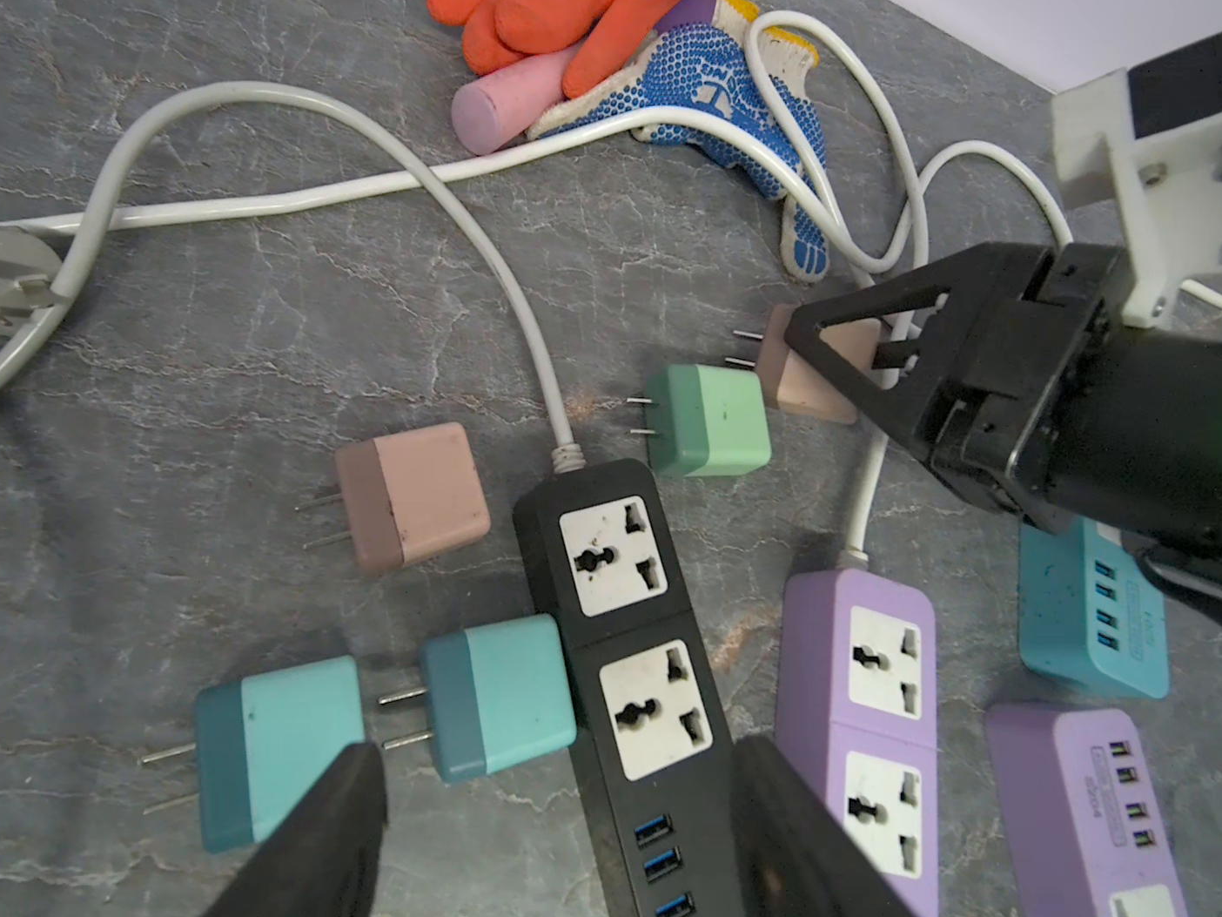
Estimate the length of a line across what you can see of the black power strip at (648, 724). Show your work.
True size ≈ 5.2 cm
Edges: (576, 742), (720, 707)
Size in pixels = √((720 − 576)² + (742 − 707)²) = 148 px
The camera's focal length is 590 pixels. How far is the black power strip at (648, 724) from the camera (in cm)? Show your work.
Distance from the camera = focal length × true size ÷ size in pixels = 590 × 5.2 ÷ 148 = 20.7 cm
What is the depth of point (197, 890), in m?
0.18
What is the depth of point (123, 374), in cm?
21.1
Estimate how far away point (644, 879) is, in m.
0.18
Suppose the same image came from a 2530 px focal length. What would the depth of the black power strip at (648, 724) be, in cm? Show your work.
Distance from the camera = focal length × true size ÷ size in pixels = 2530 × 5.2 ÷ 148 = 88.9 cm
